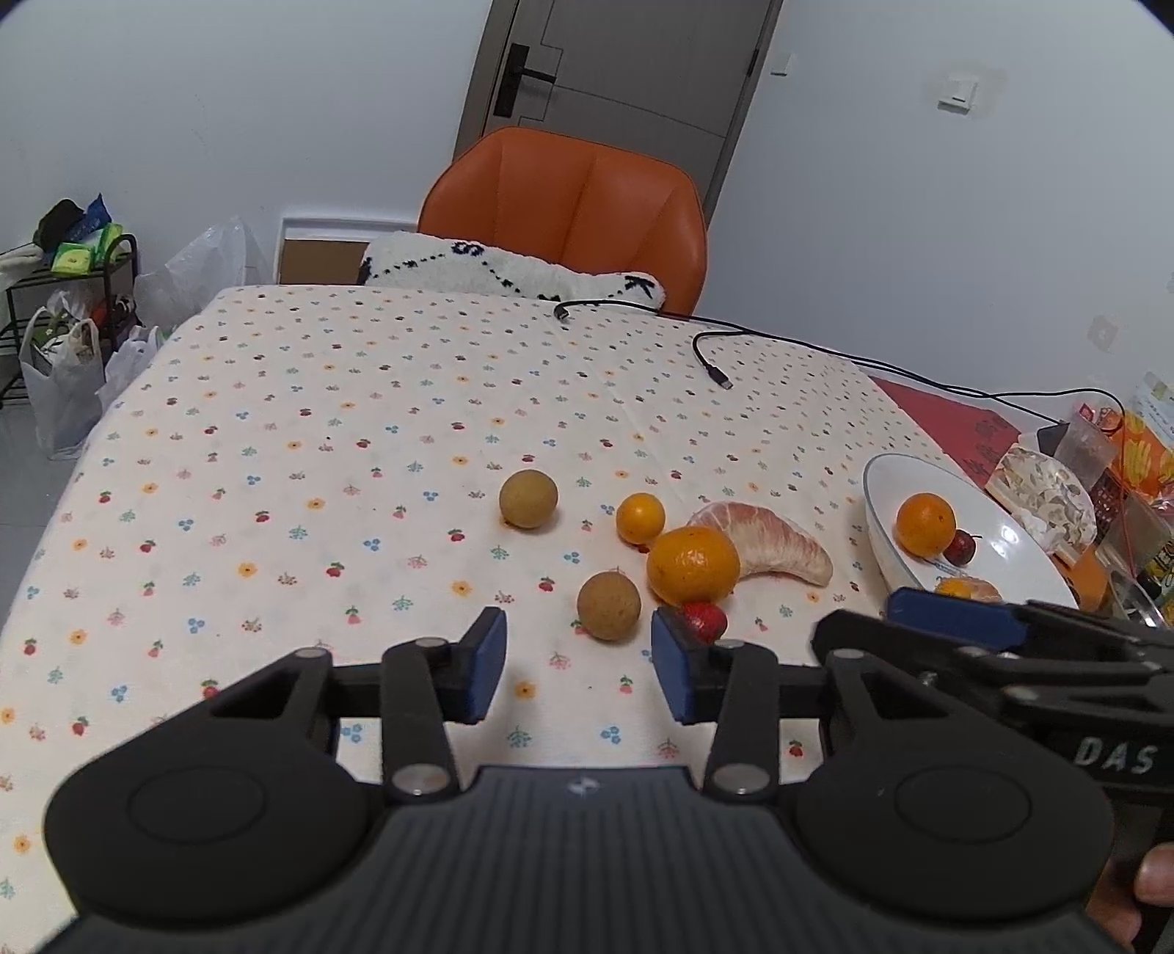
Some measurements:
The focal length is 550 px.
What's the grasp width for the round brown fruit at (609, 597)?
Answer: Close to 0.025 m.
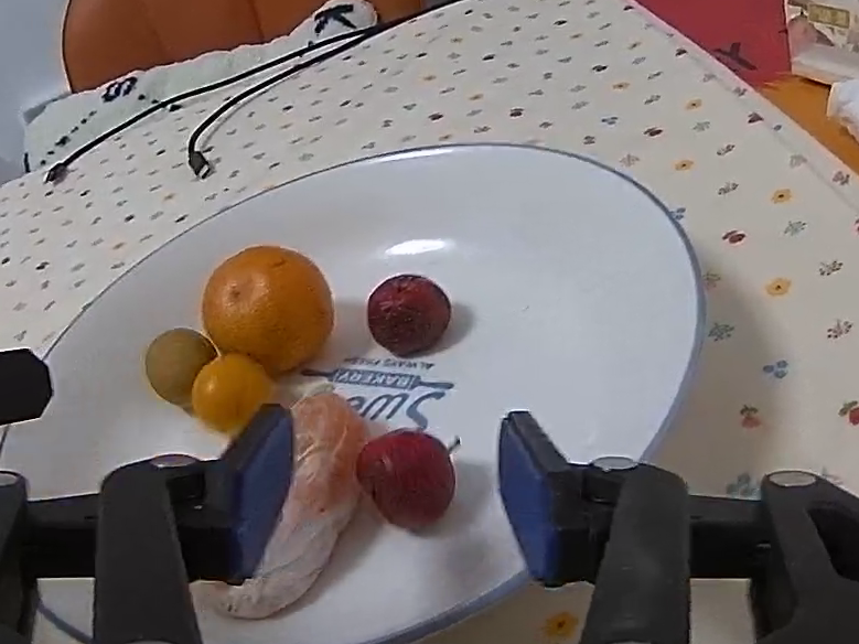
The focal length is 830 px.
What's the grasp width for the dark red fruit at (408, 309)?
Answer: Close to 0.025 m.
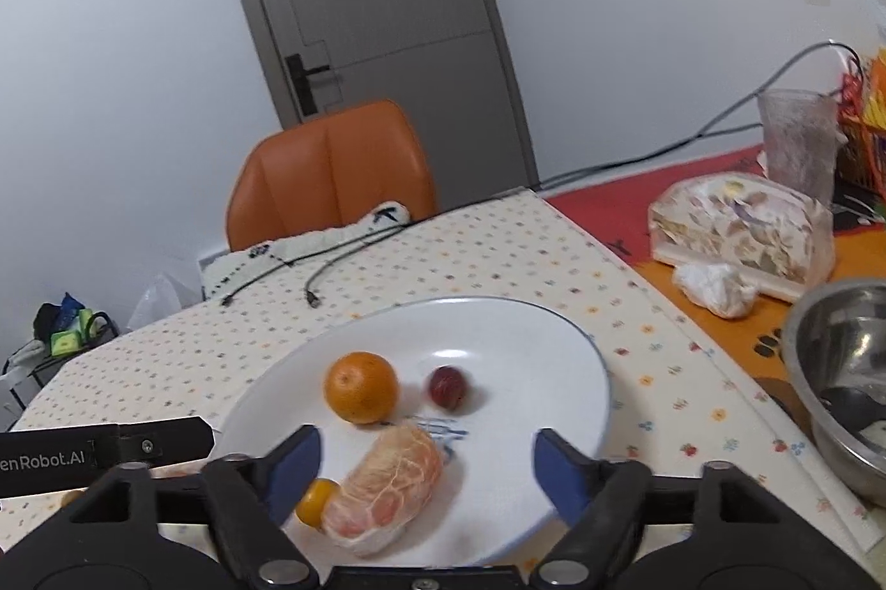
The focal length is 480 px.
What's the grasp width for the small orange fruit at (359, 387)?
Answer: Close to 0.043 m.
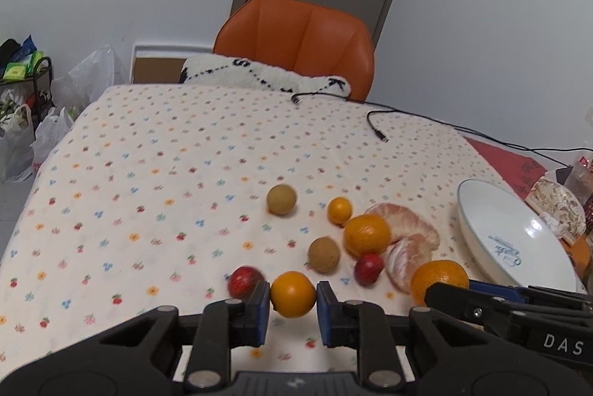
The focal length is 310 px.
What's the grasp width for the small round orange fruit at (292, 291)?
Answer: Close to 0.023 m.
